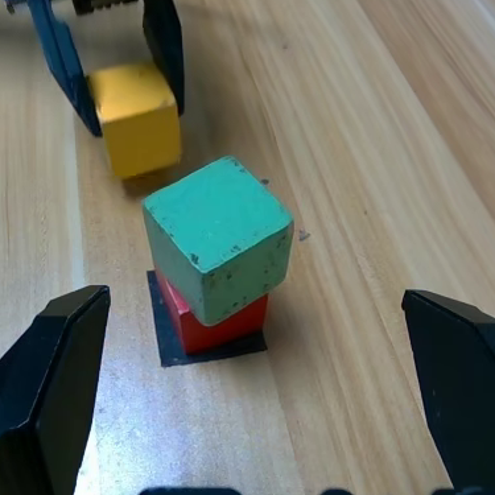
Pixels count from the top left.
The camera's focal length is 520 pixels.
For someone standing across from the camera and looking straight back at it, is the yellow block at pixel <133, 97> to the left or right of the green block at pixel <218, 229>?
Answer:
Right.
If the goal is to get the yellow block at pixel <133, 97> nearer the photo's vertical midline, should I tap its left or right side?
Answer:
Left.
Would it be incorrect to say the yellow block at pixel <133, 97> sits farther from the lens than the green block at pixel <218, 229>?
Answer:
No.
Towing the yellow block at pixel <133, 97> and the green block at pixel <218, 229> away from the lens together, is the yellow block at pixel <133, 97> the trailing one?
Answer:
No.
